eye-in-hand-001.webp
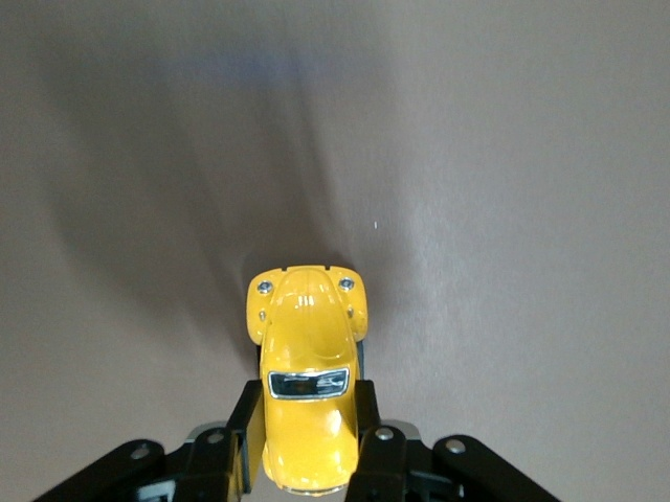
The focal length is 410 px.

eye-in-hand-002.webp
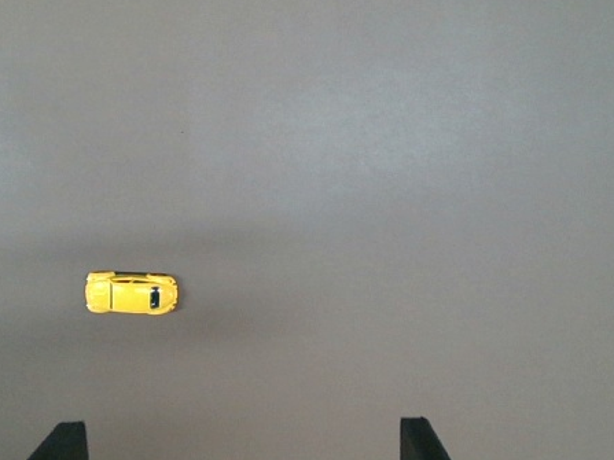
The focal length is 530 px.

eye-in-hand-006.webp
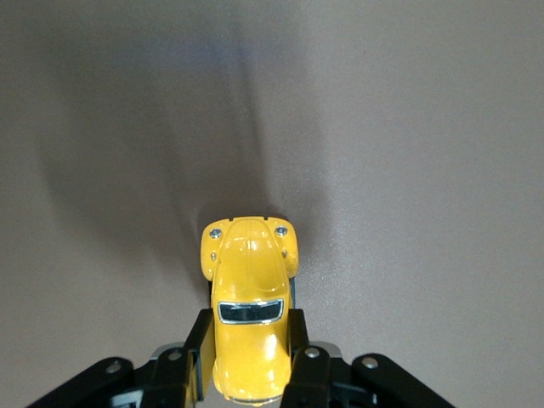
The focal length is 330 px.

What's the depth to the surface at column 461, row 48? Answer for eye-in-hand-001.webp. The camera is 14.0 centimeters from the surface at column 461, row 48.
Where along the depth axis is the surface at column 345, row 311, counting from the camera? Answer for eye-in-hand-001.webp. 14.0 centimeters from the camera.
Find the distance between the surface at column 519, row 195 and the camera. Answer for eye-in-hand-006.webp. That's 16.7 centimeters.
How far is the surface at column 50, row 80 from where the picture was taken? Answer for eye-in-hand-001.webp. 14.1 centimeters.
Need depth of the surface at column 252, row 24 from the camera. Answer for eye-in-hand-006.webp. I'd say 14.3 centimeters.
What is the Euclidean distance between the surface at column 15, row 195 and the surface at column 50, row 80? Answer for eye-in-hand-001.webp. approx 4.5 centimeters
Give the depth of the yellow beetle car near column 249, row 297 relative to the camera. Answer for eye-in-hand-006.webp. It's about 13.7 centimeters away.
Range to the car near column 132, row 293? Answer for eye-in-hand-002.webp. Around 58.4 centimeters.
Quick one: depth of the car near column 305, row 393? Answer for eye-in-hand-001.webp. About 13.4 centimeters from the camera.
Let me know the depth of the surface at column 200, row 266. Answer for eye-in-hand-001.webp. 15.8 centimeters or so.
